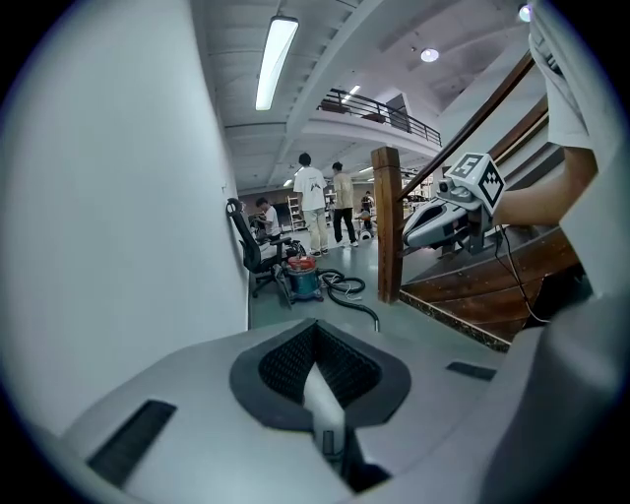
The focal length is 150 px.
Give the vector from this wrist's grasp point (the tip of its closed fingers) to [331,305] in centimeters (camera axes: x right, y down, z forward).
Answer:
(15.4, 52.2, 132.8)

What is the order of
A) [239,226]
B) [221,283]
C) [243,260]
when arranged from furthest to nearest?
[243,260]
[239,226]
[221,283]

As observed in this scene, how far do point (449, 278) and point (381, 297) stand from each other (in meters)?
0.668

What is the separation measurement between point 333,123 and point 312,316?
11.742 ft

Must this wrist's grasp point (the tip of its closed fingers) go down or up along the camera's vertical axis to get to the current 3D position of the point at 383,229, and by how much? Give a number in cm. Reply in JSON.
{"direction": "up", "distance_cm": 20.9}

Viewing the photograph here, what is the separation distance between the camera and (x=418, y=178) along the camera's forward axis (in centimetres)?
81.0

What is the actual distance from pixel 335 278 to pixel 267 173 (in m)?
4.353

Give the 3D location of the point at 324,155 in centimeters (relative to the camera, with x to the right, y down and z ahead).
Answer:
(28.4, -289.7, 413.8)

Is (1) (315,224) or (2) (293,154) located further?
(2) (293,154)

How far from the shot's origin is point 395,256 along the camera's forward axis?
1151 mm

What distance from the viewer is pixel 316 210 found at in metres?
2.623

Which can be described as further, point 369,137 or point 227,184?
point 369,137

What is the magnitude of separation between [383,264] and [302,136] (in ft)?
9.768

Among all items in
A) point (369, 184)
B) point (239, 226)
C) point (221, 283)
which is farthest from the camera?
point (369, 184)

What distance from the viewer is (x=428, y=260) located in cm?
192.8

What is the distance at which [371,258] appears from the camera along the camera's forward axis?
2.531 meters

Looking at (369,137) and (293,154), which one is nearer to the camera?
(369,137)

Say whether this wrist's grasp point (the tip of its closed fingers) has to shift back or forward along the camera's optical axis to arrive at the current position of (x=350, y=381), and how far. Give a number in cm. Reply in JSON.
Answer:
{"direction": "back", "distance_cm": 4.1}

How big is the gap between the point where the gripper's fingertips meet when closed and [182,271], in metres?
0.558

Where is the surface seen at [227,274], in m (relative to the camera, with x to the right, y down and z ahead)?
(-0.670, 0.196, 1.039)

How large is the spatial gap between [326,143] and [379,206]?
138.49 inches

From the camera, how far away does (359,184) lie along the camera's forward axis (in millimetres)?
4618

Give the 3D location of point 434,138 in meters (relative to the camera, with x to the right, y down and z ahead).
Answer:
(4.227, -3.919, 3.658)

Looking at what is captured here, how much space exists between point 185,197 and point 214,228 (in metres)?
0.440

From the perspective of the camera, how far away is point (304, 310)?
4.658ft

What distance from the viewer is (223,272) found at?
94.7 cm

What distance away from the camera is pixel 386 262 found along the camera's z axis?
3.981ft
